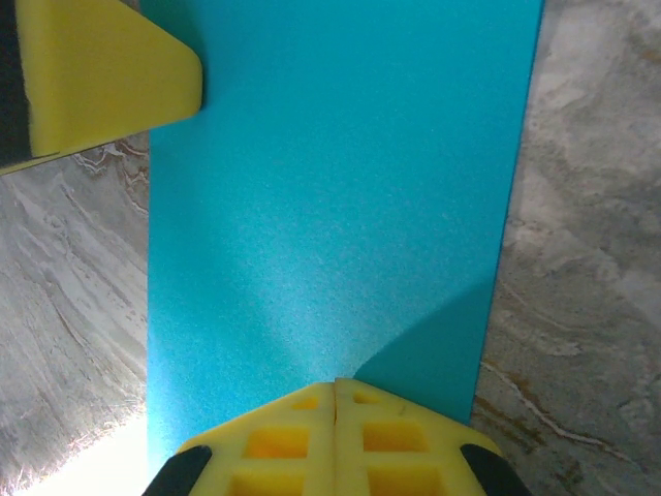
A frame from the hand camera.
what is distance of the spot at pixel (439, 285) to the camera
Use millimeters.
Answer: Roughly 77 mm
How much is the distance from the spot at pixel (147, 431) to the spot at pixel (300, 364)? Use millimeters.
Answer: Roughly 85 mm
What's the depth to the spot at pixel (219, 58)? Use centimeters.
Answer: Roughly 9.7 cm
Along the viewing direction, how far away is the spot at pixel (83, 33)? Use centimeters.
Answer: Roughly 7.3 cm
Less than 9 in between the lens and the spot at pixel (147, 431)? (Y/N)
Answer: Y
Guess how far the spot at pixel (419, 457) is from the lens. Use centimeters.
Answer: Roughly 6.0 cm
